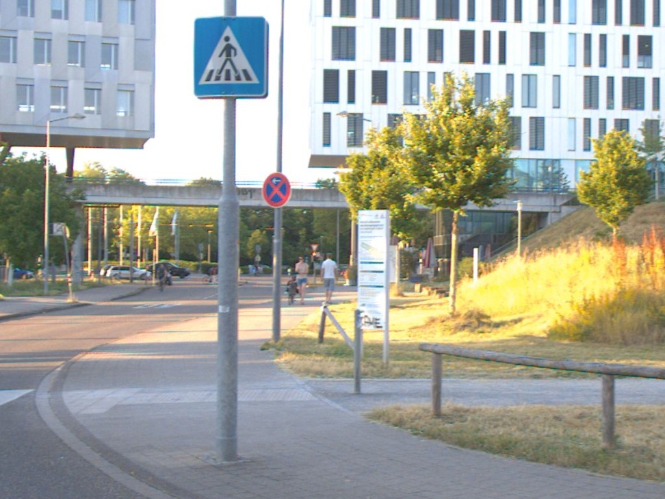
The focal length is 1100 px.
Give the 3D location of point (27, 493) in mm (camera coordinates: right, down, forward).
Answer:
(-2108, 1603, 7788)

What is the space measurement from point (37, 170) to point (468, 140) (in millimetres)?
45257

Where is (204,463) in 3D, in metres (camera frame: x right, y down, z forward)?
(-1.02, 1.62, 8.89)

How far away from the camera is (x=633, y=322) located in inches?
758

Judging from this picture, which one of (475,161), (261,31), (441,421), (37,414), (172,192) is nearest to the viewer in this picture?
(261,31)

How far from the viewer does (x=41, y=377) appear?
643 inches

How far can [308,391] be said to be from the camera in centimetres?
1318

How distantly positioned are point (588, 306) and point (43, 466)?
44.2 feet

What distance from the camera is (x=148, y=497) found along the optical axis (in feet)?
24.9

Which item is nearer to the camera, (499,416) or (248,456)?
(248,456)

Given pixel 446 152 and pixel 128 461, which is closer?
pixel 128 461

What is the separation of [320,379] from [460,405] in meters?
2.71

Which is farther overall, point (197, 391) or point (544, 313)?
point (544, 313)

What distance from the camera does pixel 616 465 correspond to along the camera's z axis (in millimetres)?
8061

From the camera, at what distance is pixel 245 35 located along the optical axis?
860cm

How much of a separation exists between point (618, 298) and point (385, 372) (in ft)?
23.9

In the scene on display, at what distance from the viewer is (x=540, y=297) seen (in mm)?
28068

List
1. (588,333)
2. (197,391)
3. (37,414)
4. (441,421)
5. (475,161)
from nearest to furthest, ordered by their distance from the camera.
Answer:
1. (441,421)
2. (37,414)
3. (197,391)
4. (588,333)
5. (475,161)

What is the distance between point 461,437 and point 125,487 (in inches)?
120

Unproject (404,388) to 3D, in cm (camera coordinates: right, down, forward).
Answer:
(90, 164, 1366)

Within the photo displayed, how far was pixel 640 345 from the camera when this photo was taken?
1906cm

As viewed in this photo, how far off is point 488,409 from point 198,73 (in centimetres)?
472

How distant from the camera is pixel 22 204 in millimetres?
61281
